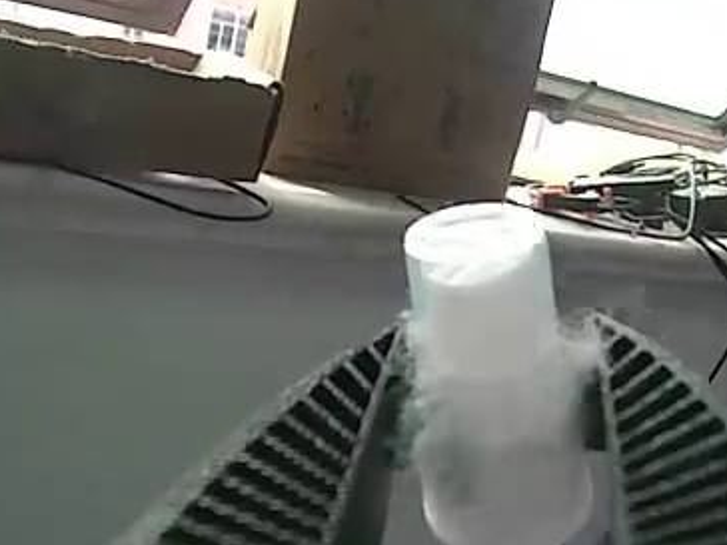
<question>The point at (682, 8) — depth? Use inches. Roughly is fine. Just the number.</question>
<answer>42</answer>
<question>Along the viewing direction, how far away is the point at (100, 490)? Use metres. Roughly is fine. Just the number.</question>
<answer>0.51</answer>
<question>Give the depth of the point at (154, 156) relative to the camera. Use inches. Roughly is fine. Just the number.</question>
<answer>18</answer>
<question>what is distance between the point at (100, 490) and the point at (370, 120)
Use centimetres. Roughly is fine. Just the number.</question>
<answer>26</answer>
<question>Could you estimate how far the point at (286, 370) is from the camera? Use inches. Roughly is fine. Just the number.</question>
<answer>21</answer>
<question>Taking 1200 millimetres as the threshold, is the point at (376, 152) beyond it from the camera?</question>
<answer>No</answer>
